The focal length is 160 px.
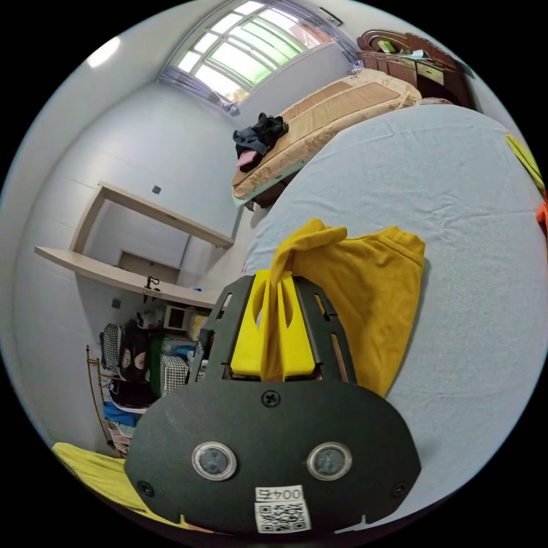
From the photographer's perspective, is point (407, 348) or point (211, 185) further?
point (211, 185)

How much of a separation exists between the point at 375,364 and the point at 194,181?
11.607ft

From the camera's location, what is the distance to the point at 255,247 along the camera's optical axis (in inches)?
23.70

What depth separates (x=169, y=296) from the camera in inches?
51.25

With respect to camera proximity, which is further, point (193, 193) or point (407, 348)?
point (193, 193)

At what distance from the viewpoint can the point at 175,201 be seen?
233.8cm

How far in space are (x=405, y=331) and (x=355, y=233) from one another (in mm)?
236

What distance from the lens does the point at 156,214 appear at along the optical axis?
7.240 feet

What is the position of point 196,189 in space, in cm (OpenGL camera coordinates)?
(-152.6, 171.1, -258.1)

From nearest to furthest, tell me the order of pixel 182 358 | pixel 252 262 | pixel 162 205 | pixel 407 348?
1. pixel 407 348
2. pixel 252 262
3. pixel 182 358
4. pixel 162 205

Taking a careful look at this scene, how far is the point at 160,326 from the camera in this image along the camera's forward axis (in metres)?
1.723

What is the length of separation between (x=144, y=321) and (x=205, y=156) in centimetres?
331.6

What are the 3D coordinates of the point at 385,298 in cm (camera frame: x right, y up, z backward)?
(20.4, -3.7, -25.6)

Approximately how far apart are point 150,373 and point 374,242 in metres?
2.326

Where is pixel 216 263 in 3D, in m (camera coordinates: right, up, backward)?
(-1.390, 0.357, -3.550)

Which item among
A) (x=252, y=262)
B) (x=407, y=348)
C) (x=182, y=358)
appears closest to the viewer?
(x=407, y=348)

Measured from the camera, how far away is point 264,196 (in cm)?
230.4

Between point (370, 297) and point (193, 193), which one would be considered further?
point (193, 193)

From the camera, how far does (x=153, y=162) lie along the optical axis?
1935mm

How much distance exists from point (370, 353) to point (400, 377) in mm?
75

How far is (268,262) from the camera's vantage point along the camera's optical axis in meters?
0.510

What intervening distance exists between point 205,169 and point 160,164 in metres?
0.938

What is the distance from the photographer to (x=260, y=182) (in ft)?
6.358
